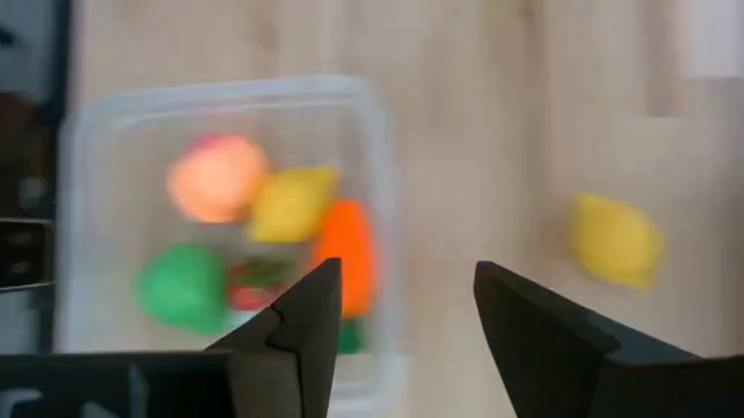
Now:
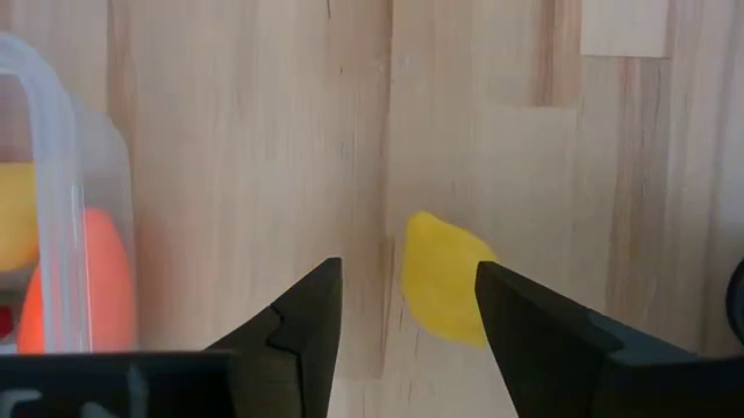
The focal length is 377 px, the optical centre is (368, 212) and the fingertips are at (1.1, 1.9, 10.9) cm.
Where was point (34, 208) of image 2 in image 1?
[325, 199]
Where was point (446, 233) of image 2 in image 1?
[612, 205]
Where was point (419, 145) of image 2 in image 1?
[572, 148]
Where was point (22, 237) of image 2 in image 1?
[311, 219]
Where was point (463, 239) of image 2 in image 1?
[625, 209]
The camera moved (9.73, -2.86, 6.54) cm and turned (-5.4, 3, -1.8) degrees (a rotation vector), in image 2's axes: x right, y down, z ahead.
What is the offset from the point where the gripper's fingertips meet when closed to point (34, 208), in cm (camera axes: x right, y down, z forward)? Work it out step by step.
In image 1: (325, 199)
Lens distortion: small
Without the rotation = (325, 199) rotated by (5.4, -3, 1.8) degrees = (305, 161)
Parallax in x = 305 - 34 = 271 px
Pixels from centre = 305 - 368 = -63 px
Depth = (focal length * move right - pixels from centre * move ahead) / parallax = (377 * 9.73 - (-63) * 6.54) / 271 = (3668.21 - (-412.02)) / 271 = 4080.23 / 271 = 15.1 cm
Right of the camera: about -13.6 cm
Down from the camera: about -0.2 cm
From the fingertips = (right, down, depth) - fingertips = (-13.6, -0.2, 15.1) - (1.1, 1.9, 10.9) = (-14.7, -2.1, 4.2) cm
Between the fingers? no
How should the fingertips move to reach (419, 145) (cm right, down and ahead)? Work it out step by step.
In image 1: (572, 148)
Lens distortion: small
Without the rotation = (572, 148) rotated by (5.4, -3, 1.8) degrees = (553, 119)
Parallax in x = 553 - 419 = 134 px
Pixels from centre = 553 - 368 = 185 px
Depth = (focal length * move right - pixels from centre * move ahead) / parallax = (377 * 9.73 - 185 * 6.54) / 134 = (3668.21 - 1209.9) / 134 = 2458.31 / 134 = 18.3 cm
Right of the camera = (x - centre x) * depth / focal length = (419 - 368) * 18.3 / 377 = 2.5 cm
Down from the camera = (y - centre y) * depth / focal length = (145 - 212) * 18.3 / 377 = -3.3 cm
From the fingertips = (right, down, depth) - fingertips = (2.5, -3.3, 18.3) - (1.1, 1.9, 10.9) = (1.4, -5.2, 7.4) cm
Between the fingers? no
